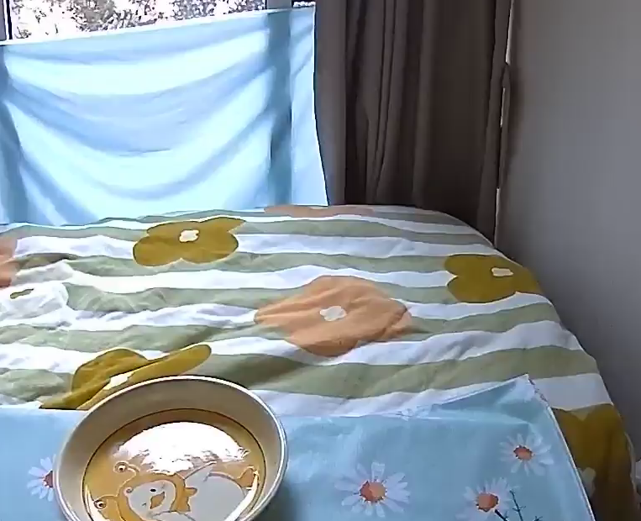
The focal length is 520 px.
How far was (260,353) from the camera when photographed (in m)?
0.825

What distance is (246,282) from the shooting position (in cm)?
106.9

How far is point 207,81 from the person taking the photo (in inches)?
60.64

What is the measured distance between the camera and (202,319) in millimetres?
948

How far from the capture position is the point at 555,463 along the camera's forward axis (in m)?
0.408

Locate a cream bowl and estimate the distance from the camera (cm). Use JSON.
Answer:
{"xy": [73, 483], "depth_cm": 36.4}

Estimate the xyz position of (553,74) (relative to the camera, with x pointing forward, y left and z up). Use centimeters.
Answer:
(117.3, -58.2, 50.7)

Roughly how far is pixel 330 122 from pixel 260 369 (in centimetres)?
93.6

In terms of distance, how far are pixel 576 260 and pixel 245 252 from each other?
77.3cm

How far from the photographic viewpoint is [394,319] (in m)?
0.938

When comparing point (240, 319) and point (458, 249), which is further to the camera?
point (458, 249)

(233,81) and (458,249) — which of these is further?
(233,81)

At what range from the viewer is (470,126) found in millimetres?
1509

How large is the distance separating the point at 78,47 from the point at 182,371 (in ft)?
4.020

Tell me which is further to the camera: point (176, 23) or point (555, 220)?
point (176, 23)

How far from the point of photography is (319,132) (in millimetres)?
1551

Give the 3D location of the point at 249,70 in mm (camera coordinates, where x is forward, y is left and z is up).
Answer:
(1545, 213, 610)

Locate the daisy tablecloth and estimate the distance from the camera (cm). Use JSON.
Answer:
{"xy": [434, 449], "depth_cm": 43.4}

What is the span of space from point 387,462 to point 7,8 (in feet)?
5.721
